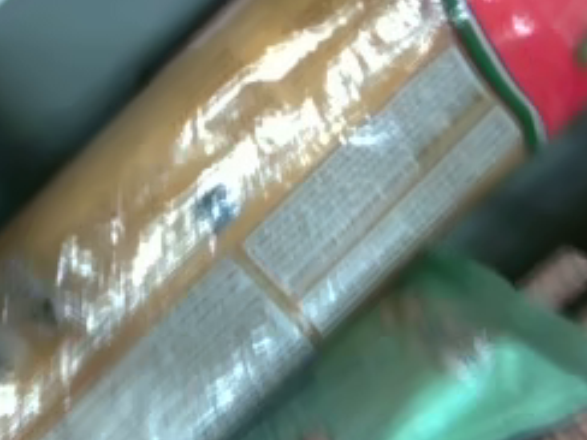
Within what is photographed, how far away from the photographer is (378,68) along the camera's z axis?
0.652ft

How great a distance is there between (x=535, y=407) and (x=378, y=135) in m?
0.072

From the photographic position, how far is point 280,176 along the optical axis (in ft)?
0.641

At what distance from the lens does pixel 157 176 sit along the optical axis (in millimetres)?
191

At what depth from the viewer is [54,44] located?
0.674 ft

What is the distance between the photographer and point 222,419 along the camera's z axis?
200 mm

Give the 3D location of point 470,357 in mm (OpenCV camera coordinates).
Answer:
(38, 30, 182)

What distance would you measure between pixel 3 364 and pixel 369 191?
0.329 ft

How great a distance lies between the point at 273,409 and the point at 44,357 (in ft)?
0.198

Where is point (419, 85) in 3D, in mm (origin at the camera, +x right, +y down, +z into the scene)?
(30, -33, 201)

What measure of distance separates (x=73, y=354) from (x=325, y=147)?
0.264ft

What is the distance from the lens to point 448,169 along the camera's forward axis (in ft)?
0.685

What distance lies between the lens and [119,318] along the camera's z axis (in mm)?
188

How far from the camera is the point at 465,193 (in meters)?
0.214

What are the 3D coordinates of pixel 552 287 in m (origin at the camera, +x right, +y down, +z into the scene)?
(0.071, 0.019, 0.235)

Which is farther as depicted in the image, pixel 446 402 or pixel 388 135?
pixel 388 135

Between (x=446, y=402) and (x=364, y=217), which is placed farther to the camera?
(x=364, y=217)

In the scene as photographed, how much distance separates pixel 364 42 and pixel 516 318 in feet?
0.247

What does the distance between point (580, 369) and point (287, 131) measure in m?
0.085

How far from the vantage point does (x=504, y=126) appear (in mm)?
212

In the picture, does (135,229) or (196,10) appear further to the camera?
(196,10)
